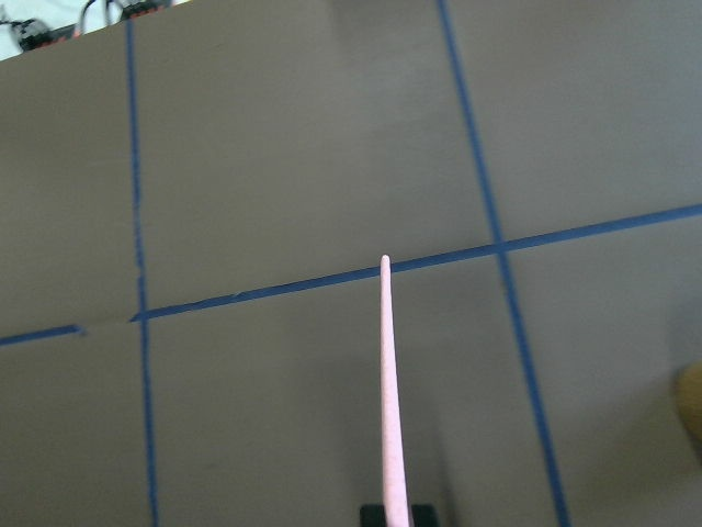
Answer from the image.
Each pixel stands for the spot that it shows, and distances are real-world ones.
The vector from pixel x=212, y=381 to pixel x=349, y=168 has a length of 0.277 m.
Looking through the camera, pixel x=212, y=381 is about 0.547 m away.
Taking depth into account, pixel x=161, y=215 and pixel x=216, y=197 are 0.072 m apart.
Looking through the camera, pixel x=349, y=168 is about 0.567 m away.
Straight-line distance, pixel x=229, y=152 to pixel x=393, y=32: 0.238 m.
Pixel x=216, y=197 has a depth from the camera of 0.595 m.
